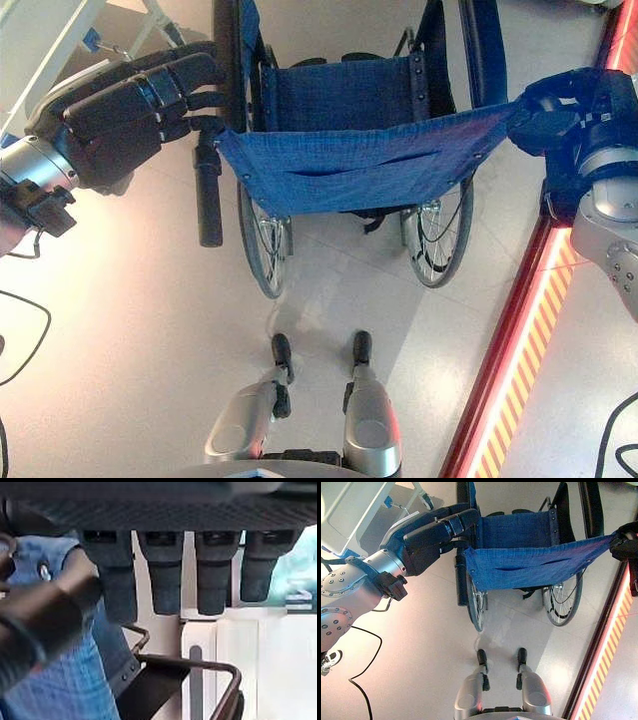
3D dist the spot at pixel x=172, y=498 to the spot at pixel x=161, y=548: 6 cm.
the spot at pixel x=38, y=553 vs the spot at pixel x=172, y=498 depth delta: 14 cm.
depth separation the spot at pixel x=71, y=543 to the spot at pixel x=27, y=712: 6 cm.
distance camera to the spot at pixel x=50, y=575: 20 cm.
